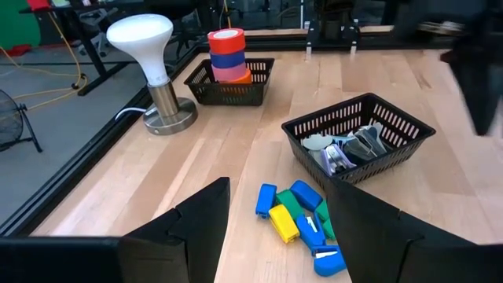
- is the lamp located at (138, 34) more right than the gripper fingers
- no
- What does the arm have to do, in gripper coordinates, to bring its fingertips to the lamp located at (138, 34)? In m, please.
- left: 0.172m, then up: 0.078m, then forward: 0.287m
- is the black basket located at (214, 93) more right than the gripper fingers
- no
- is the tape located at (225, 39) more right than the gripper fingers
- no
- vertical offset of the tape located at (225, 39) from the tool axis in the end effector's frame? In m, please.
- up: 0.075m
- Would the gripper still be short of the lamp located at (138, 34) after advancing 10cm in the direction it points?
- yes
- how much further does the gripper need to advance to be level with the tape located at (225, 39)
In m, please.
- 0.357m
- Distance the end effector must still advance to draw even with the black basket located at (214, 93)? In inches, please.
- 15.1in
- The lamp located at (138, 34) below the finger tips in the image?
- no
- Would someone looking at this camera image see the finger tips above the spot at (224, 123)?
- no
